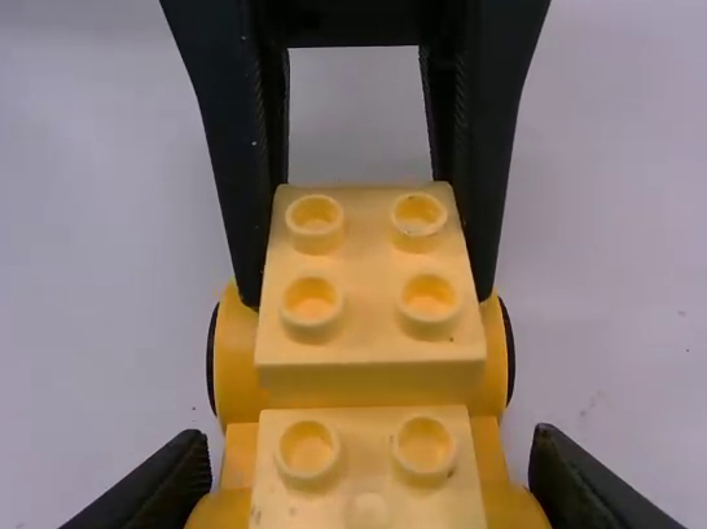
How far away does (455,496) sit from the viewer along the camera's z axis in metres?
0.067

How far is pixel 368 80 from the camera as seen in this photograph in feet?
0.707

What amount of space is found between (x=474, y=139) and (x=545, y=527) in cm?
6.0

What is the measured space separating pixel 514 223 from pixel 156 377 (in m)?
0.112

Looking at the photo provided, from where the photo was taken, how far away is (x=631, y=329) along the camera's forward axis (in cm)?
13.1

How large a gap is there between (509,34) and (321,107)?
133mm

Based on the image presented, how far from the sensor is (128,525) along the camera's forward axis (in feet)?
0.213

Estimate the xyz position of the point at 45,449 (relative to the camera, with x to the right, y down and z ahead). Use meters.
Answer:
(-0.069, 0.041, 0.113)

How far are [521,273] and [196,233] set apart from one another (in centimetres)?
9.8

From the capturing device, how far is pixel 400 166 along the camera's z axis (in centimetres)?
17.7

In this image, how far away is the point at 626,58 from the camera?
227mm

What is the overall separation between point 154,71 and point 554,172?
0.172 m

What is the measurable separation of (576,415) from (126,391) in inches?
4.20

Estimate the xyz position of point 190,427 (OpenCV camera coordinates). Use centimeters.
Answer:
(-3.7, 3.7, 11.6)

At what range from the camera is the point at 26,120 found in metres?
0.199

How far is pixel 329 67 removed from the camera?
22.3 cm

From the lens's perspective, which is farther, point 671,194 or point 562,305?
point 671,194

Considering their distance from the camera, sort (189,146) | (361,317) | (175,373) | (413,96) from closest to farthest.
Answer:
(361,317)
(175,373)
(189,146)
(413,96)

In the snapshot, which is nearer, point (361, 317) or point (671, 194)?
point (361, 317)

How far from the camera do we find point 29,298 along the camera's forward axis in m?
0.141

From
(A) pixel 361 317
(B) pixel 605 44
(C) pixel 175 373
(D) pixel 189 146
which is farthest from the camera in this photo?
(B) pixel 605 44

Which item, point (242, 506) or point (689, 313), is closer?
point (242, 506)

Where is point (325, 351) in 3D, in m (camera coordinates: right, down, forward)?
(-0.004, 0.012, 0.072)
